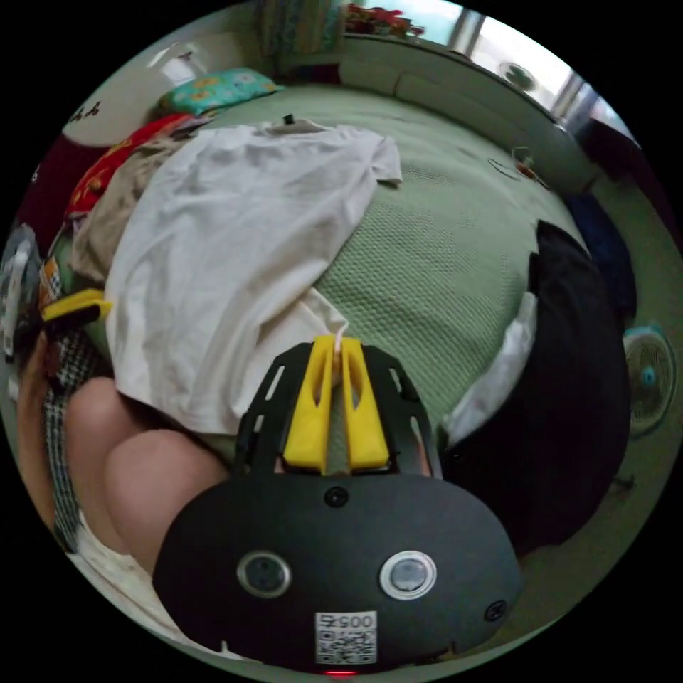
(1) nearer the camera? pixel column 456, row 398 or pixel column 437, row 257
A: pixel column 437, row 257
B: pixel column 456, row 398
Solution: B
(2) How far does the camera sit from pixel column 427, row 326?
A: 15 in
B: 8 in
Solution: B
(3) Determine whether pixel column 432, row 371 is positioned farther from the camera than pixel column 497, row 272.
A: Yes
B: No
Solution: B
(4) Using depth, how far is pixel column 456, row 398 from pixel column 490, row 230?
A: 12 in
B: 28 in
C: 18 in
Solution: A
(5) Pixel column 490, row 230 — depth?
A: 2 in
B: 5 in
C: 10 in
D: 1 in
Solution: C
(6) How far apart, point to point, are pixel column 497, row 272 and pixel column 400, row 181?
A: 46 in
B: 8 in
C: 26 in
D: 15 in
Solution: B
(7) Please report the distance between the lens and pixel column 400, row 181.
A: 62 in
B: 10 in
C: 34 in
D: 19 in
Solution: B
